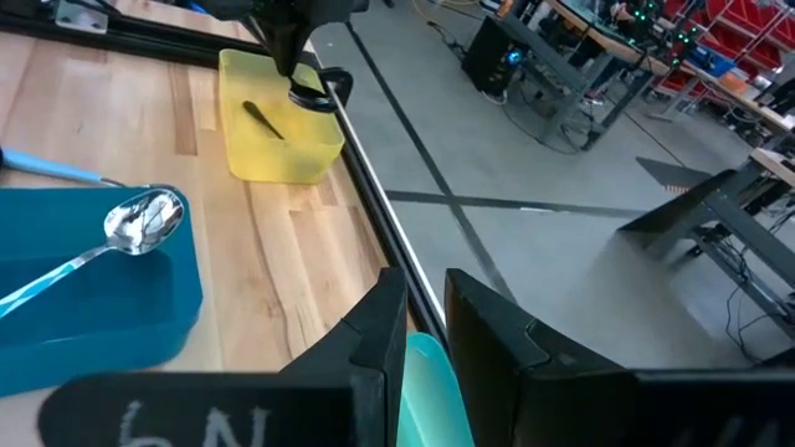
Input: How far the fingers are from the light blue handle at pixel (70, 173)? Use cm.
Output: My estimate: 40.7 centimetres.
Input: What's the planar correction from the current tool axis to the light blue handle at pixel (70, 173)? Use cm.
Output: Go 30.9 centimetres to the left and 3.1 centimetres down.
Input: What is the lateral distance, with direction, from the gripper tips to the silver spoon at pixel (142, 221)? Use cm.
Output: 20.1 centimetres to the left, more or less.
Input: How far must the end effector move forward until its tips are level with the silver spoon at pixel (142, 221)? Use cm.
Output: Roughly 18.7 centimetres ahead of the tips.
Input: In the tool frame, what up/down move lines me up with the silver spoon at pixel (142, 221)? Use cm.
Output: The gripper's vertical error to the silver spoon at pixel (142, 221), expressed in its own frame, is 5.0 centimetres down.
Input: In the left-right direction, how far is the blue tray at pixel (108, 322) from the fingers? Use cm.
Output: Approximately 22.5 centimetres to the left.
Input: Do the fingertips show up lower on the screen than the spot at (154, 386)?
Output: No.
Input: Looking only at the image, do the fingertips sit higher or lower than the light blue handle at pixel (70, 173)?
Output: In the image, the fingertips appear lower than the light blue handle at pixel (70, 173).
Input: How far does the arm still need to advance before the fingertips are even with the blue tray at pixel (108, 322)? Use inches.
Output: Something like 6.3 inches.
